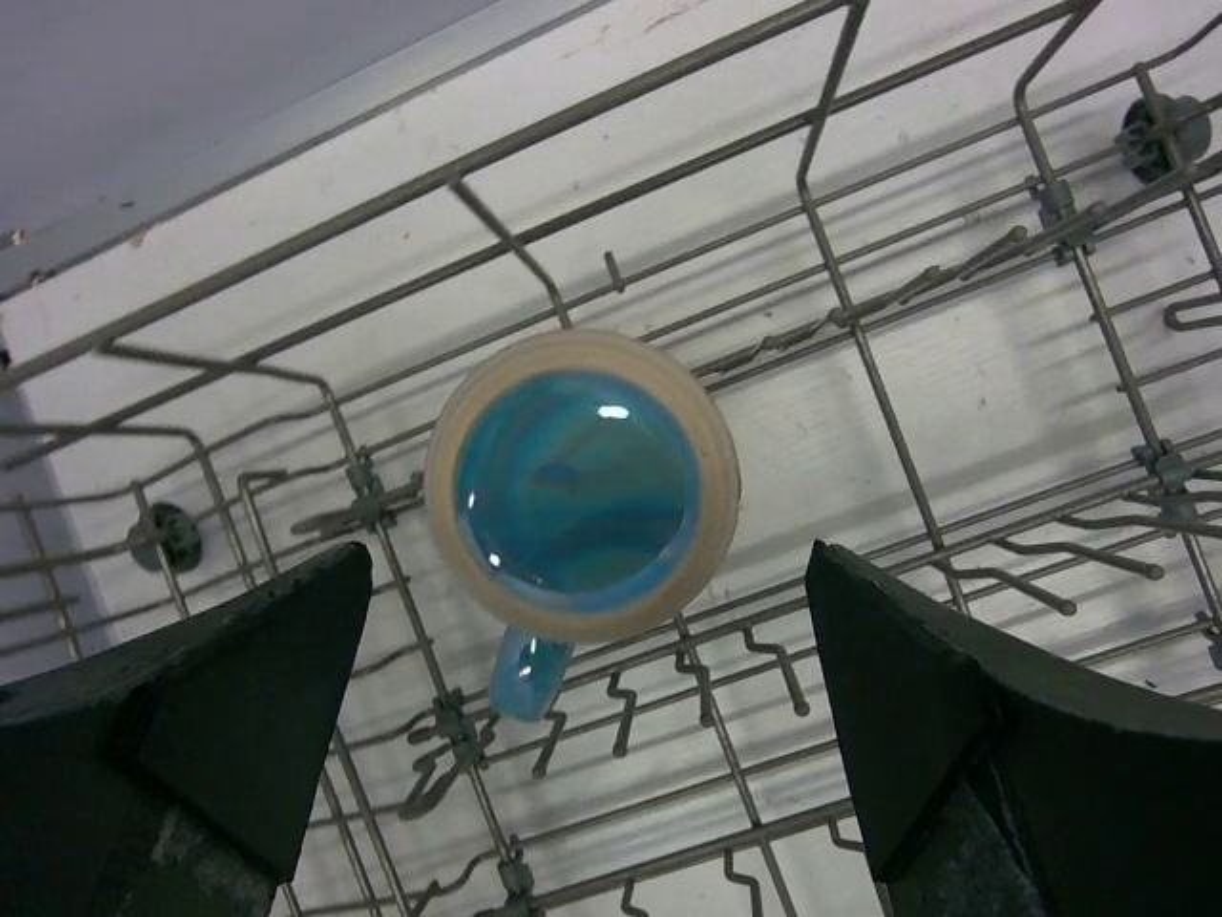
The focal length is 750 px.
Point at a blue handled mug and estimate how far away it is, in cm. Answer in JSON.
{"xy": [583, 486], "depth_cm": 19.2}
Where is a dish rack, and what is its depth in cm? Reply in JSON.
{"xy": [676, 788], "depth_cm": 34.6}
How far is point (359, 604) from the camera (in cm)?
14.2
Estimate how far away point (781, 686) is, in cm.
33.9
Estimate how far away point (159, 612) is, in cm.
37.6
